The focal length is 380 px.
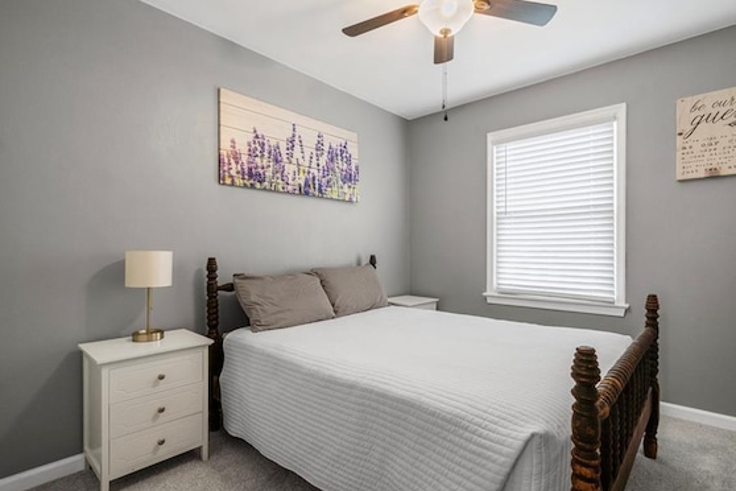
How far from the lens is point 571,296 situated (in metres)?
3.13

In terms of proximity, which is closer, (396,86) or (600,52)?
(600,52)

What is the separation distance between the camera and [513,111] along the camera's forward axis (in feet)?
11.4

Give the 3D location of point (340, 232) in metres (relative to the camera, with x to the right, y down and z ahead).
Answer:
(-0.24, -0.12, 3.62)

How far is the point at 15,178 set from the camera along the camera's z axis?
1.99 m

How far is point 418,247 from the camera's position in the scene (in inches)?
168

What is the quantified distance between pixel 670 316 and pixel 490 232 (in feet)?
5.07

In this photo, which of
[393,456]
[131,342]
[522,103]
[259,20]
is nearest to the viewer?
[393,456]

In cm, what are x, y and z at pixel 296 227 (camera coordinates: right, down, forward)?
(-59, -15, 324)

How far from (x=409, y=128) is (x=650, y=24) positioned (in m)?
2.39

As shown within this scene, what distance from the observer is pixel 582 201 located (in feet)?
10.1

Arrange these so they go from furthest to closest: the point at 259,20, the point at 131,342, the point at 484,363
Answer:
the point at 259,20
the point at 131,342
the point at 484,363

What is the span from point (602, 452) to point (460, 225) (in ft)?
9.25

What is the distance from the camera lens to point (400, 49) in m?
2.85

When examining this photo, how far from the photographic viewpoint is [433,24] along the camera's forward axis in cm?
185

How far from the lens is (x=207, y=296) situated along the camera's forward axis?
2579mm

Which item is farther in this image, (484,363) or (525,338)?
(525,338)

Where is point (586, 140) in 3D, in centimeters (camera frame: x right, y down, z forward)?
(181, -86, 308)

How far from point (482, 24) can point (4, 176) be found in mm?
2803

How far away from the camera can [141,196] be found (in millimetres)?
2398

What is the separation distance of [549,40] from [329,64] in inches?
65.2

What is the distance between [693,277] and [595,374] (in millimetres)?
2270

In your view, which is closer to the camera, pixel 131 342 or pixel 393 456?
pixel 393 456
